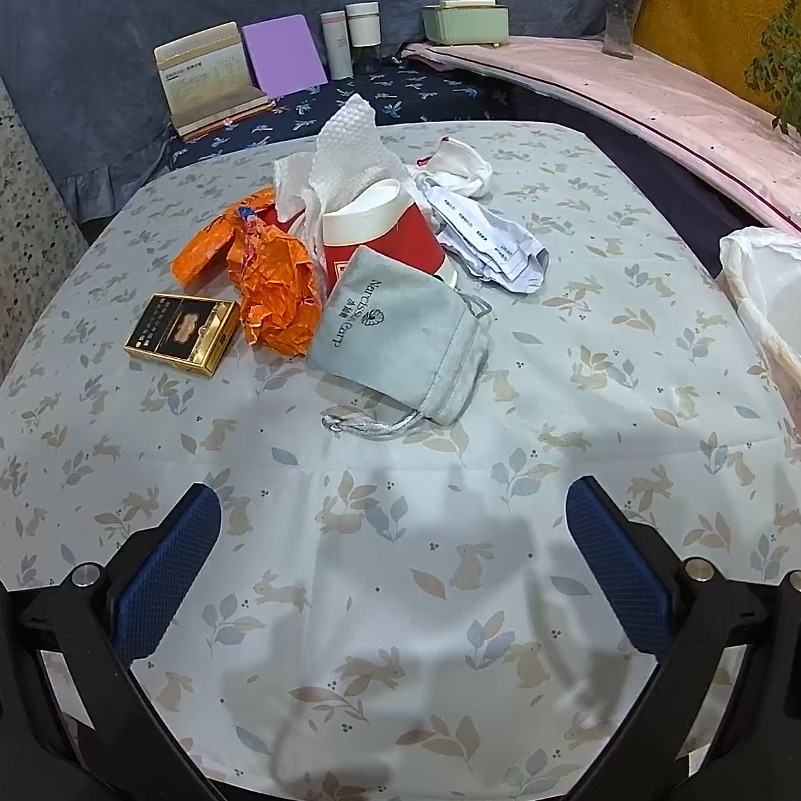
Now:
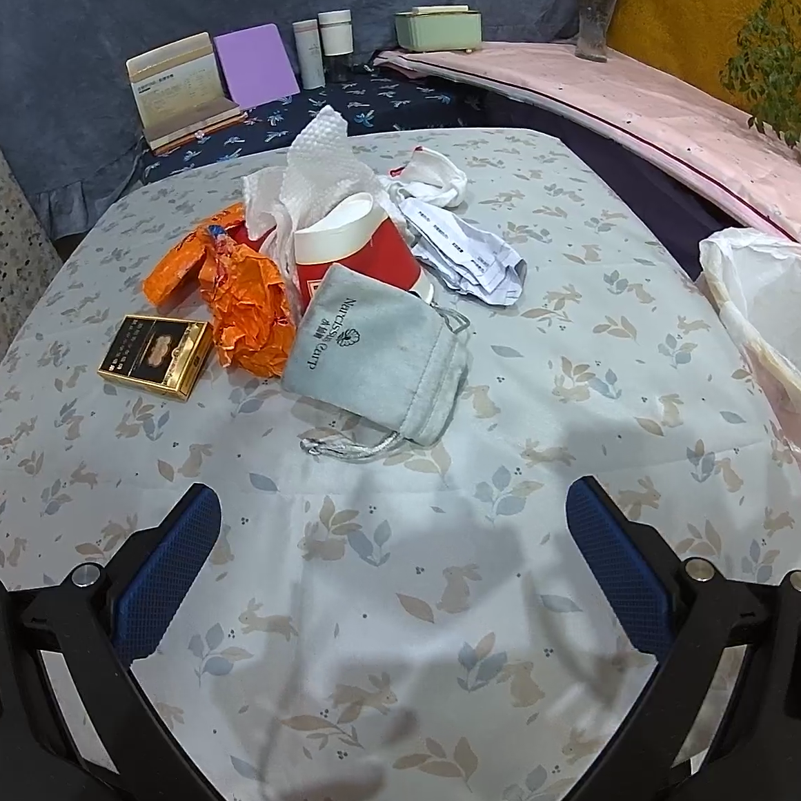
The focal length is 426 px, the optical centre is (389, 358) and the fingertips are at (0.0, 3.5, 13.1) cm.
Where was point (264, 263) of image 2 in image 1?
[293, 243]
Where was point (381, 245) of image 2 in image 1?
[407, 230]
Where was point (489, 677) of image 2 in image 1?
[496, 656]
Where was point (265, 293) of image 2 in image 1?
[293, 273]
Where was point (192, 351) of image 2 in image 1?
[219, 329]
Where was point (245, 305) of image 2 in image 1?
[273, 284]
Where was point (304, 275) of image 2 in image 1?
[331, 257]
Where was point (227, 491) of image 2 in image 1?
[248, 466]
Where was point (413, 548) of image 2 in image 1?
[429, 525]
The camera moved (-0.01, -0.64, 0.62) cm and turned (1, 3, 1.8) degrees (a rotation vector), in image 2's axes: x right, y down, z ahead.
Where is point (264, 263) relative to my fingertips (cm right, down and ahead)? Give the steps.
Same point in image 1: (293, 243)
Lens distortion: small
Corrected for the turn = (293, 243) rotated by (-1, -3, -1.8) degrees = (266, 253)
Disparity in y = 253 - 263 = -10 px
Pixels from centre = 253 - 358 = -105 px
Depth = (focal length * move down - pixels from centre * move ahead) / disparity = (426 * (-0.64) - (-105) * 0.62) / (-10) = (-272.64 - (-65.1)) / (-10) = -207.54 / (-10) = 20.8 cm
Right of the camera: about -6.4 cm
Down from the camera: about -4.9 cm
From the fingertips = (right, down, depth) - fingertips = (-6.4, -4.9, 20.8) - (0.0, 3.5, 13.1) = (-6.4, -8.4, 7.7) cm
Between the fingers? no
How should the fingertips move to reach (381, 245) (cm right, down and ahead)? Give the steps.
Same point in image 1: (407, 230)
Lens distortion: small
Corrected for the turn = (407, 230) rotated by (-1, -3, -1.8) degrees = (381, 238)
Disparity in y = 238 - 245 = -7 px, too small to triangulate
Depth by eye: about 23.9 cm
Right of the camera: about -0.5 cm
Down from the camera: about -6.5 cm
From the fingertips = (right, down, depth) - fingertips = (-0.5, -6.5, 23.9) - (0.0, 3.5, 13.1) = (-0.5, -10.0, 10.8) cm
Between the fingers? no
